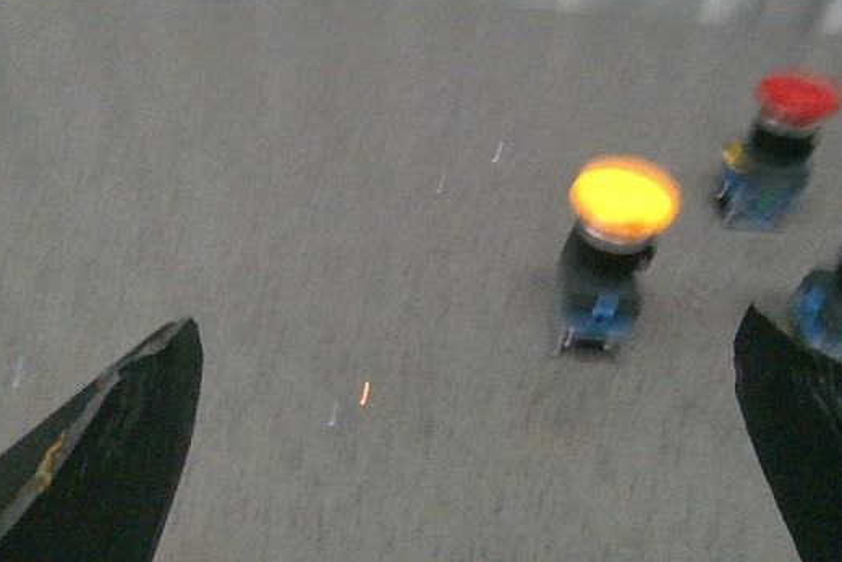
How big is the sideways gap from the hand to the red-capped button, and which way? Use a full sentence.
In the left-right direction, the red-capped button is displaced from the claw by 18.6 centimetres right.
Could you estimate how far the yellow cap is from the fingertips of the gripper? Use a full sentence.
Measured from the fingertips, the yellow cap is 15.1 centimetres away.
With 10 centimetres more along my pointing direction, would I still be short of the red-capped button?
Yep
